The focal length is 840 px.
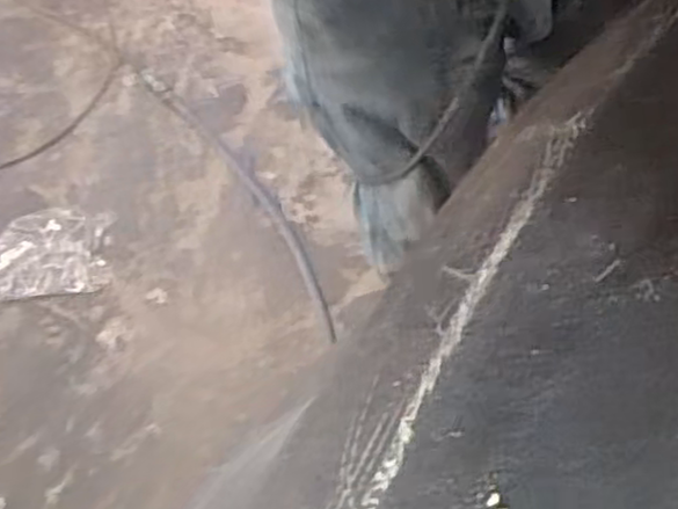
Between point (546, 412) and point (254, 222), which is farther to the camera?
point (254, 222)

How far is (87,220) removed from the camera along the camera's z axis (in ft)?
4.87

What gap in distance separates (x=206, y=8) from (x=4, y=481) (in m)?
0.88

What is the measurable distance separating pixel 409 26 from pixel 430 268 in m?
0.33

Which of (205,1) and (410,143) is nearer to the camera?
(410,143)

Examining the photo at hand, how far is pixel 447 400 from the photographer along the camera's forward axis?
219 mm

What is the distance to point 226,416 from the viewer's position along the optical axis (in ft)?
4.34

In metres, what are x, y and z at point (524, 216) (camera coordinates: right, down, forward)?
(0.055, -0.011, 0.242)

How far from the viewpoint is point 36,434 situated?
1.38m

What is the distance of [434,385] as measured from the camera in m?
0.23

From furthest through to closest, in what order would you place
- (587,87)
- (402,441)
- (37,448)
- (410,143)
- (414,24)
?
(37,448) > (410,143) > (414,24) > (587,87) > (402,441)

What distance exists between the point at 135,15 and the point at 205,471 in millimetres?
869

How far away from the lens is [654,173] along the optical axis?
23.1 cm

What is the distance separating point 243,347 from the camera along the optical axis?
136.3cm

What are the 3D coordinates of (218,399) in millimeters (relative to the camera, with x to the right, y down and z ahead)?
(-177, 219, 1335)

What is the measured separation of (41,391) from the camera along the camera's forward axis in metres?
1.40

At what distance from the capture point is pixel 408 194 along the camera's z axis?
799 mm

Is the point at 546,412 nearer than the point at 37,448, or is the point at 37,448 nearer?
the point at 546,412

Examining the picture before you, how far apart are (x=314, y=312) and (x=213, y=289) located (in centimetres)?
16.9

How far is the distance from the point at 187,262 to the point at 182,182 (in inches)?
6.13

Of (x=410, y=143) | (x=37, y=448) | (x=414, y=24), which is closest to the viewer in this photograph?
(x=414, y=24)

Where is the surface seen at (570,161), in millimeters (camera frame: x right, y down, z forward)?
(70, -28, 244)

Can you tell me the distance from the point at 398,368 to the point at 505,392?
41mm
